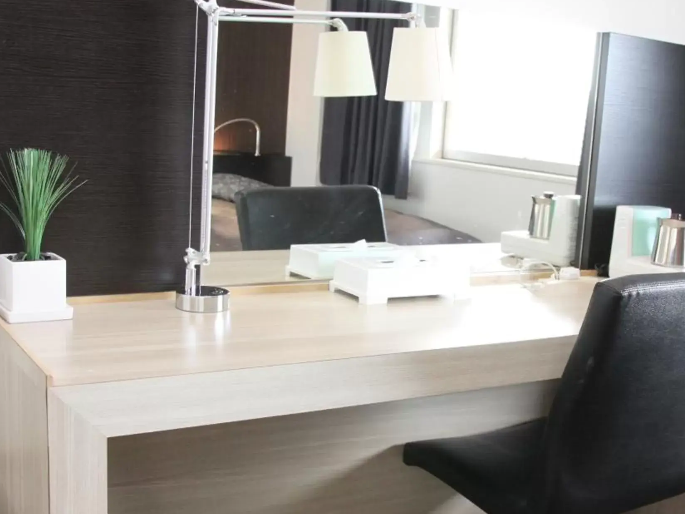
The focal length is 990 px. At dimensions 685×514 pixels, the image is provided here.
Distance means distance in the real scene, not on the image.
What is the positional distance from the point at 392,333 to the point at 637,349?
456 mm

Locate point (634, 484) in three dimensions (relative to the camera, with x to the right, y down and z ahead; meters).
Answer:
(0.58, 0.45, 1.91)

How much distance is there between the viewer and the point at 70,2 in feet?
6.20

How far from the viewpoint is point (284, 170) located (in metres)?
2.19

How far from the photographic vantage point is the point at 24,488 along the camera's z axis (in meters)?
1.63

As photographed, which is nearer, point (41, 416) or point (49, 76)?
point (41, 416)

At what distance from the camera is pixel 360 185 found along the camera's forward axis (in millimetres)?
2292

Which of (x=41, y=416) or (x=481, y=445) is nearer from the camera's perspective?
(x=41, y=416)

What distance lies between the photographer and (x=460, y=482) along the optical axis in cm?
206

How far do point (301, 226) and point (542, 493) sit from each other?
803 mm

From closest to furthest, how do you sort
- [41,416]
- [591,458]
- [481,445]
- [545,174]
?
1. [41,416]
2. [591,458]
3. [481,445]
4. [545,174]

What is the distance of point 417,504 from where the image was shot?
2485mm

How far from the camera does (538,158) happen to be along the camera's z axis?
2575 millimetres

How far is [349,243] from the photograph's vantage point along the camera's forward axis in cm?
231

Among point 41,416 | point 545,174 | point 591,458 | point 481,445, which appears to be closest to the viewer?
point 41,416

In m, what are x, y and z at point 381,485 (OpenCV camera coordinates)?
(0.10, 0.56, 2.41)

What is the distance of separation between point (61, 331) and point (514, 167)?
1.26m

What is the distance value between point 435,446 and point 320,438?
277mm

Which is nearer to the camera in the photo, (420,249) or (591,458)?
(591,458)

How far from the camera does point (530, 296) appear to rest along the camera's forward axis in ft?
7.68

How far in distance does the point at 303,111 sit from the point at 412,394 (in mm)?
727

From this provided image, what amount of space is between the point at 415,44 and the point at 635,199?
0.87 m

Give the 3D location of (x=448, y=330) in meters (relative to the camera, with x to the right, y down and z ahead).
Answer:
(0.21, 0.14, 1.94)
